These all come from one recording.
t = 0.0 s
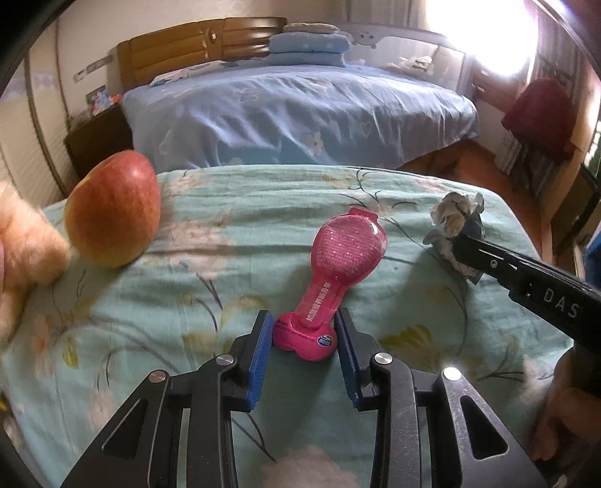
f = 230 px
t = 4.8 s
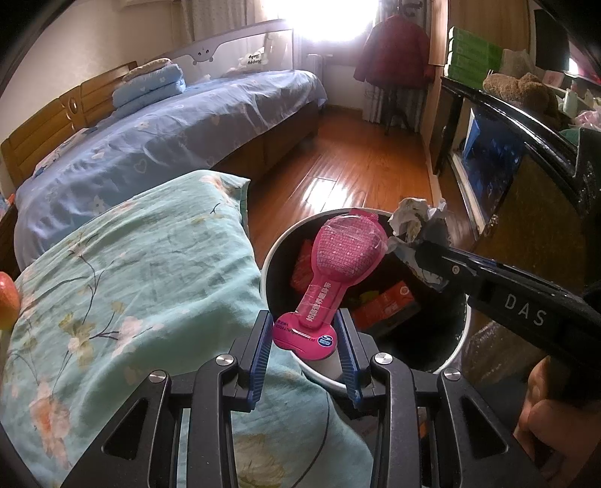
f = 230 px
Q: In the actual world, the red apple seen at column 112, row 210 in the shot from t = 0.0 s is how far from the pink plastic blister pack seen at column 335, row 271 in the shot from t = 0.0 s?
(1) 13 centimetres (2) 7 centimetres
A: 1
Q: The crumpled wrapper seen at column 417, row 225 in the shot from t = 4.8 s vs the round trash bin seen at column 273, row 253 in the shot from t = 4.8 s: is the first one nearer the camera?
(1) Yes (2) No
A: 1
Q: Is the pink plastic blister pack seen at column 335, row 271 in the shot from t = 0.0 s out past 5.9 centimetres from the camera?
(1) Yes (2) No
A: 1
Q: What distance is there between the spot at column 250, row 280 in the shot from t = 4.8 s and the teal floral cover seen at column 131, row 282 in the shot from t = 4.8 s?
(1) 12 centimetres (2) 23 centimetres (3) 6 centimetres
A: 1
